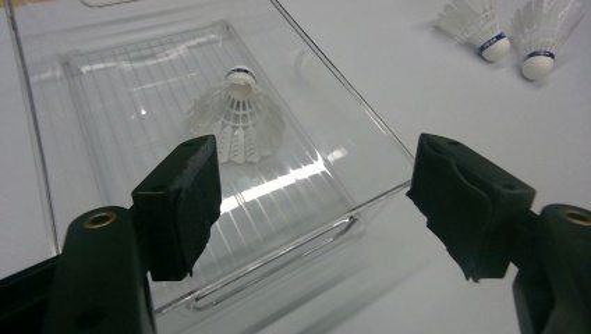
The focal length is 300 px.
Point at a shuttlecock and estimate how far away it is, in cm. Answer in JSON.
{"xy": [237, 118], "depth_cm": 23.9}
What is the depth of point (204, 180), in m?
0.092
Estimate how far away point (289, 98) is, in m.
0.267
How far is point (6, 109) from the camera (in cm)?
22.4
